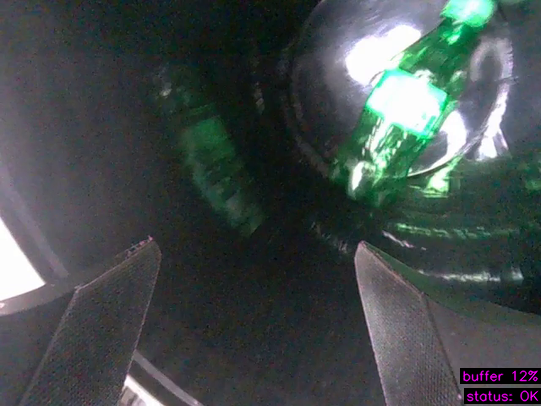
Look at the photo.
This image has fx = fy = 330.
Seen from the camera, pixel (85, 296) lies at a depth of 9.1cm.
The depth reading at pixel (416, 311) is 8.6cm.
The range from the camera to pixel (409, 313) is 9.0cm.
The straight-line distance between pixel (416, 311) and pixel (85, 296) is 8.9cm.
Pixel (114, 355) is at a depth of 10.7cm.
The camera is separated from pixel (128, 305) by 11.7cm.
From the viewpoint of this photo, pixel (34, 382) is 7.3cm away.
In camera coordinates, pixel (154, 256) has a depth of 14.5cm.
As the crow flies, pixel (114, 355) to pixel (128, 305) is 1.7cm.
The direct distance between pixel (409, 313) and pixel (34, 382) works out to 9.3cm.
